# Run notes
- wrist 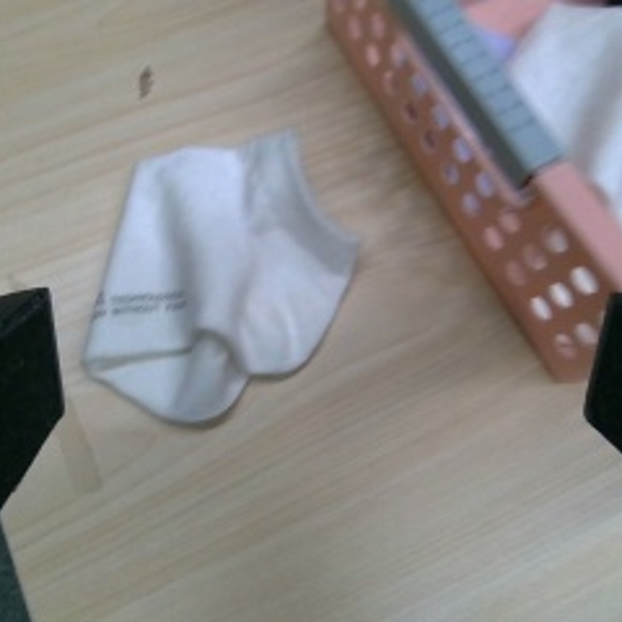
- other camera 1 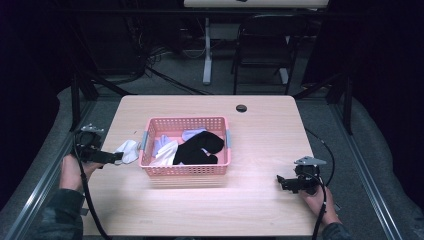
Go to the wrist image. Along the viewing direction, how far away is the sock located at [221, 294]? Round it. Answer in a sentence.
The range from the camera to the sock located at [221, 294] is 0.22 metres.
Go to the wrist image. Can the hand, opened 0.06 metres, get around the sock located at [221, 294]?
No.
